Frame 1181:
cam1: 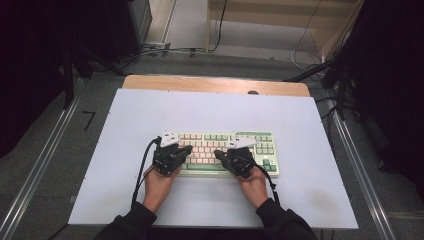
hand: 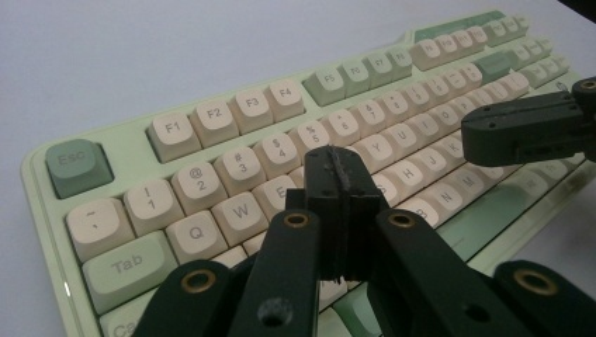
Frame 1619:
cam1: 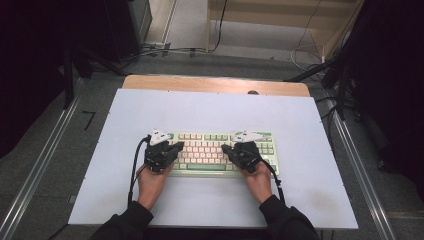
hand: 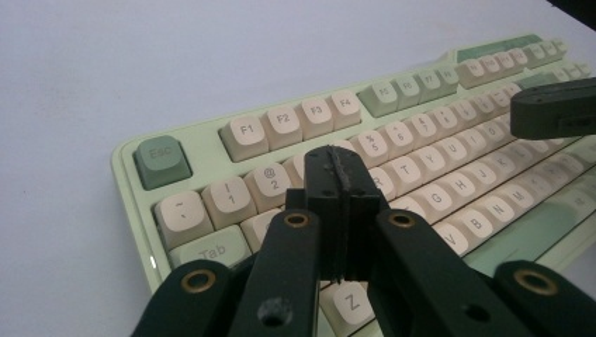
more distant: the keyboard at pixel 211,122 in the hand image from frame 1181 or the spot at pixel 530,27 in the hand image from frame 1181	The spot at pixel 530,27 in the hand image from frame 1181
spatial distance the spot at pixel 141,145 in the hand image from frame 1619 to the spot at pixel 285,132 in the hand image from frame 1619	6 cm
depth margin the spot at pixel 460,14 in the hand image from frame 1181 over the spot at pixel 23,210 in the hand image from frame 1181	19 cm
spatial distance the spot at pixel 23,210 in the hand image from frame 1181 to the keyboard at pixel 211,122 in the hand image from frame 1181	9 cm
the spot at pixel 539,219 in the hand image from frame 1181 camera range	16 cm
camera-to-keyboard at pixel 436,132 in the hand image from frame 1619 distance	17 cm
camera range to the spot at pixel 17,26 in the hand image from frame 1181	20 cm
